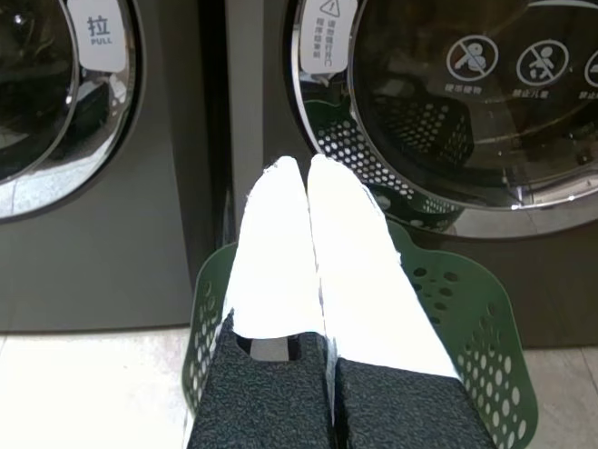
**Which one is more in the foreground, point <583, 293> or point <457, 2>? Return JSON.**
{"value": "point <457, 2>"}

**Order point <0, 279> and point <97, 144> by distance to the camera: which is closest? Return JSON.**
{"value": "point <97, 144>"}

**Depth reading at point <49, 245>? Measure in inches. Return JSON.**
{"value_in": 33.0}

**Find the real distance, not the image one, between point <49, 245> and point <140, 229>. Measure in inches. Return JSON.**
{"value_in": 5.4}

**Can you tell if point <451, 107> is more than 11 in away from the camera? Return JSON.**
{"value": true}

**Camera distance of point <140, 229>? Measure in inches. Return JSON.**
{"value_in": 33.1}

